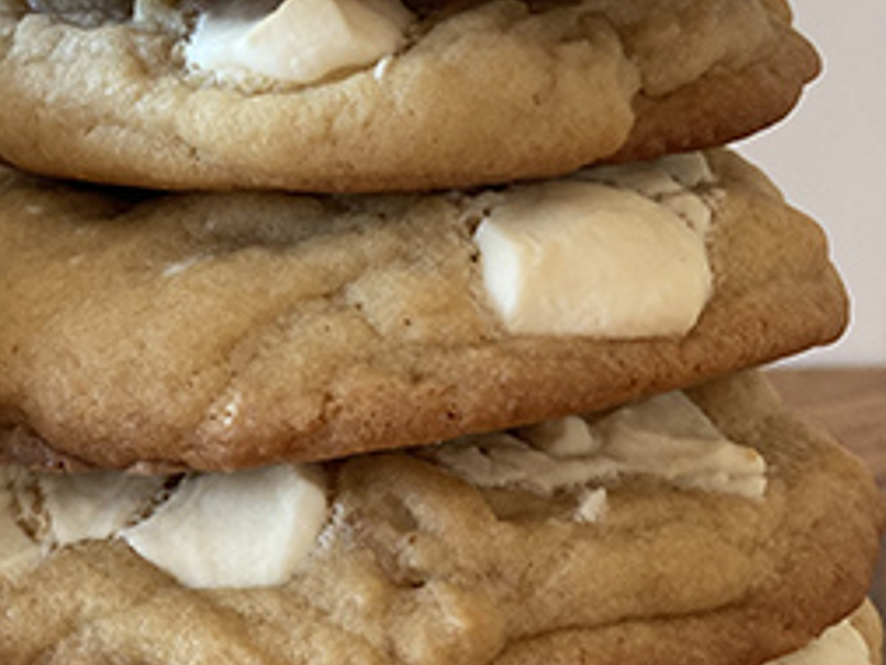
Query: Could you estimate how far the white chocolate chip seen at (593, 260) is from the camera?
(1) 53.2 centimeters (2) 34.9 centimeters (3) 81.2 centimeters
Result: (2) 34.9 centimeters
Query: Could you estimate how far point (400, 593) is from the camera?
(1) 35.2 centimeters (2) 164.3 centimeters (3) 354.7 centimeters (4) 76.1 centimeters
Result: (1) 35.2 centimeters
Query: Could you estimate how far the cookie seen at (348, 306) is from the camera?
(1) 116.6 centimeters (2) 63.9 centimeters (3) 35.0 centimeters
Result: (3) 35.0 centimeters
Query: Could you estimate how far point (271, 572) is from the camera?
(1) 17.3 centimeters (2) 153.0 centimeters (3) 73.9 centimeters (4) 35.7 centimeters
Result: (4) 35.7 centimeters
